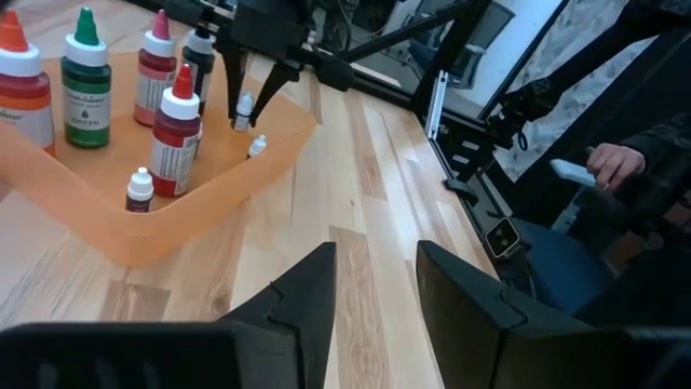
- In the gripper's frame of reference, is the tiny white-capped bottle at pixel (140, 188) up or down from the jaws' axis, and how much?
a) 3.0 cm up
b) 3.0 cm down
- b)
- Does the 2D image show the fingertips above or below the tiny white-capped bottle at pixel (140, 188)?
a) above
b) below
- b)
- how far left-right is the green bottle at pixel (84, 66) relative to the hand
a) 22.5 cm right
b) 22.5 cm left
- b)
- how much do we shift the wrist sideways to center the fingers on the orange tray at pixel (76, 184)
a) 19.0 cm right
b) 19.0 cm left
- b)
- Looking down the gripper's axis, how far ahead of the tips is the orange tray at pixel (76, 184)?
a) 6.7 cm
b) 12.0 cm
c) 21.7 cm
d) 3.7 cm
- b)
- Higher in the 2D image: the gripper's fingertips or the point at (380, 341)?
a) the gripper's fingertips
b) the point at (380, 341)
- a)
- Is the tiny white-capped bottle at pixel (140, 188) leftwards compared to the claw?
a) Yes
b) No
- a)
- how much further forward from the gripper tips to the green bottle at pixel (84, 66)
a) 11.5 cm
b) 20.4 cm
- b)
